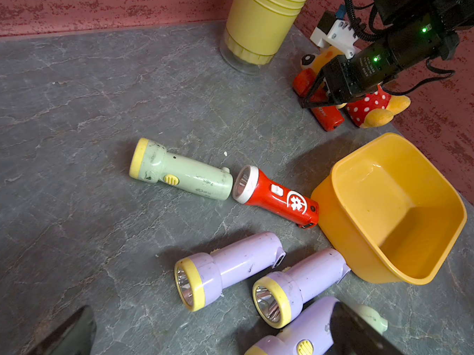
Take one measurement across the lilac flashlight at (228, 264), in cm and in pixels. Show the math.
True span ≈ 12.0 cm
Edge pixels: (178, 290), (279, 240)
Apparent span = √((279 - 178)² + (290 - 240)²) = 113 px
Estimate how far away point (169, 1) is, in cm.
46.1
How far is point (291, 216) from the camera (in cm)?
30.8
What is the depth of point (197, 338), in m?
0.230
